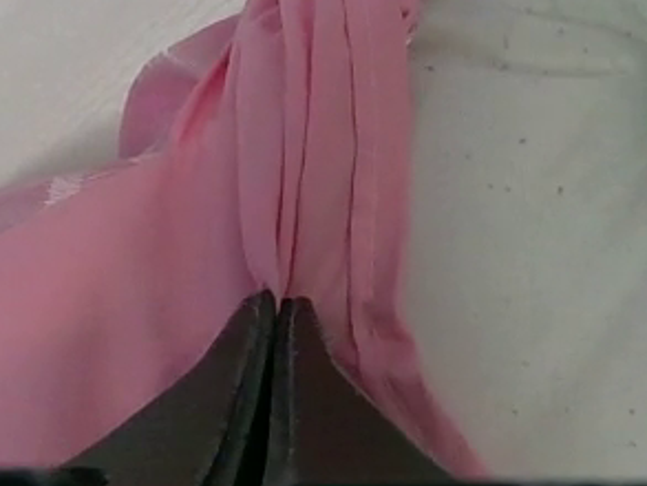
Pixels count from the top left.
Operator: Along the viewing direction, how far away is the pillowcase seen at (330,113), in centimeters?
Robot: 18.7 cm
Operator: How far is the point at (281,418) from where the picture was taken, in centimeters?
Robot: 9.4 cm
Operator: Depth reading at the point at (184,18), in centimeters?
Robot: 27.3 cm
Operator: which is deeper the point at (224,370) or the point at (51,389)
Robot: the point at (51,389)
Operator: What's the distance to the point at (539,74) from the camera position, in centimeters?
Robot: 22.0 cm
